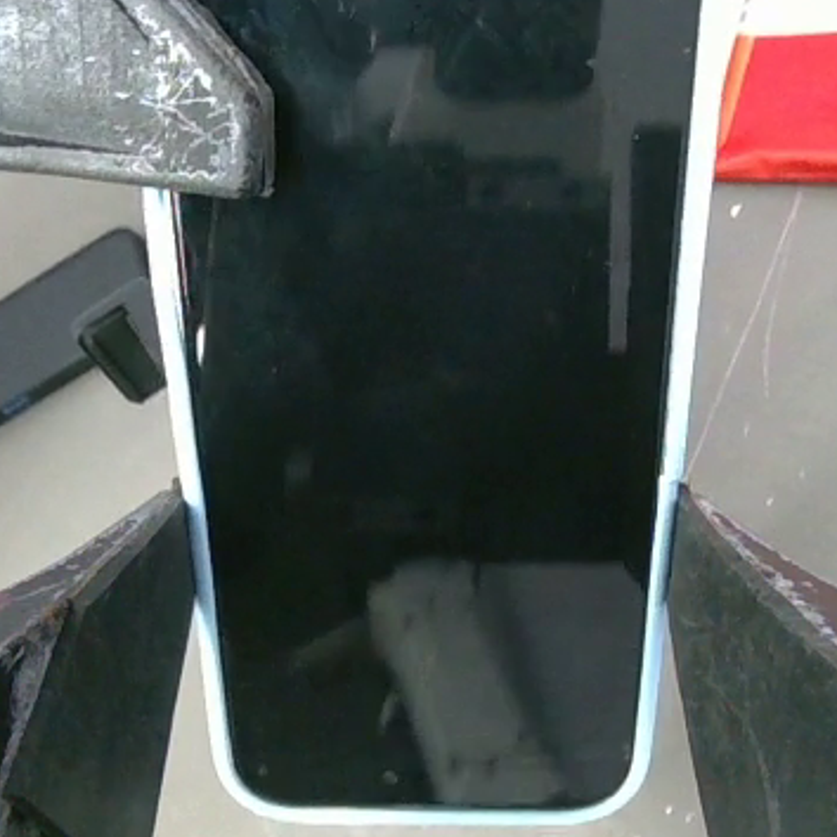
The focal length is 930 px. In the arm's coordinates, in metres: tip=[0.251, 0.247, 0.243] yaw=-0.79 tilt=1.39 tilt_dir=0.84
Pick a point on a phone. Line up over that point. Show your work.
Phone: at (426, 346)
Where the gripper would land: (437, 514)
Gap right in the image ≈ 0.008 m
Gap up in the image ≈ 0.014 m
Image right, in the arm's axes = (cos(yaw), sin(yaw)) = (cos(-0.79), sin(-0.79)) = (0.704, -0.710)
Image up, in the arm's axes = (-sin(yaw), cos(yaw)) = (0.710, 0.704)
Move = gap right * image right + gap up * image up = 0.008 * (0.704, -0.710) + 0.014 * (0.710, 0.704) = (0.016, 0.004) m
Goal = tip + move = (0.251, 0.247) + (0.016, 0.004) = (0.267, 0.251) m
Distance to move = sqrt(0.016^2 + 0.004^2) = 0.016 m
Lined up already (within 0.02 m)? 0.016 < 0.02, so yes
